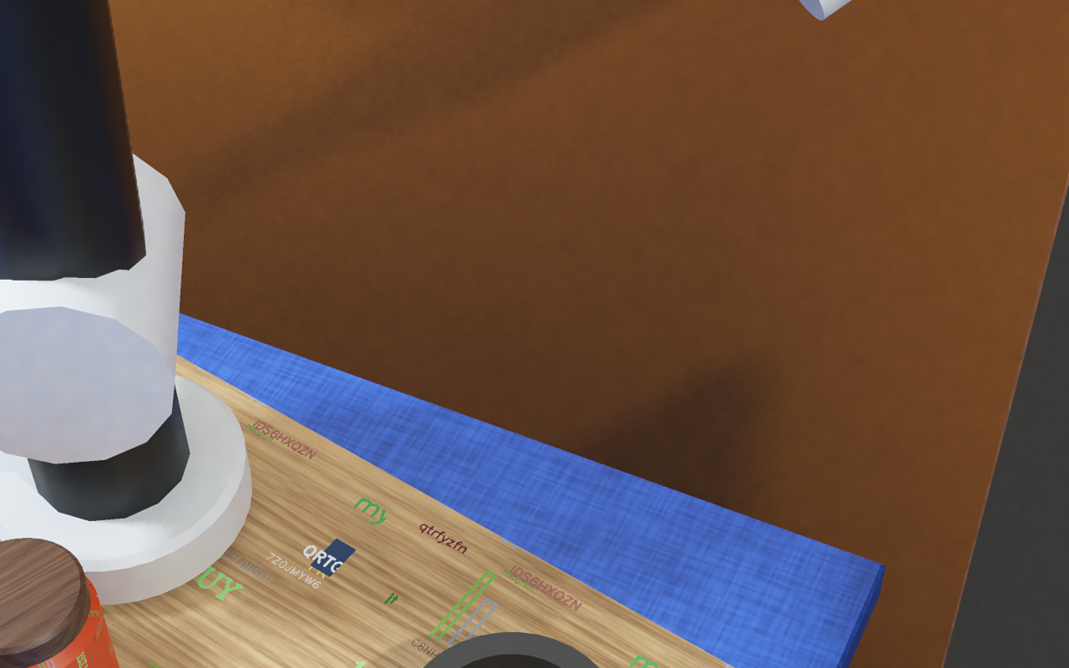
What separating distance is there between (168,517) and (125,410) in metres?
0.097

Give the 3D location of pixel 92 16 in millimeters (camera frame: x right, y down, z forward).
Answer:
(-172, -124, 721)

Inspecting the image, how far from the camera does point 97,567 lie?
2.916 feet

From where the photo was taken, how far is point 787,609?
0.907 metres

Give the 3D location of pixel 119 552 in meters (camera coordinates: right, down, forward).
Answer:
(-0.200, 0.105, 0.892)

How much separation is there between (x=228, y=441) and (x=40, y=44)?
288mm

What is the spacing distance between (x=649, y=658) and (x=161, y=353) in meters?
0.275

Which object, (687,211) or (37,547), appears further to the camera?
(687,211)

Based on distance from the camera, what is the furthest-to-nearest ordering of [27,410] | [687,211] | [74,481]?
[687,211]
[74,481]
[27,410]

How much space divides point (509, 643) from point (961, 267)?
0.479 meters

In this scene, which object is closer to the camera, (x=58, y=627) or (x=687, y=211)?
(x=58, y=627)

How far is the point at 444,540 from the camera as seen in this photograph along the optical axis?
36.95 inches

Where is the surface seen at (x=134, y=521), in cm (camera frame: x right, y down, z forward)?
(-19.5, 9.2, 90.5)

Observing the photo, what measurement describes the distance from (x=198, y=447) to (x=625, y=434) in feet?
1.839

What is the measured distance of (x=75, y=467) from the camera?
87.6 centimetres

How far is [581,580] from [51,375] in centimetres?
28.1

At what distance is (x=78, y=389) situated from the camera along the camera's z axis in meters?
0.814

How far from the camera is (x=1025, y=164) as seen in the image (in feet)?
3.618

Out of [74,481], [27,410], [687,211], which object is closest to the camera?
[27,410]

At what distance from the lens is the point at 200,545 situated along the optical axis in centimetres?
90.8

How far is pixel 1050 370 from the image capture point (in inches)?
75.48

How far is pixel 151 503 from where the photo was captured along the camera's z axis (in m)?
0.910
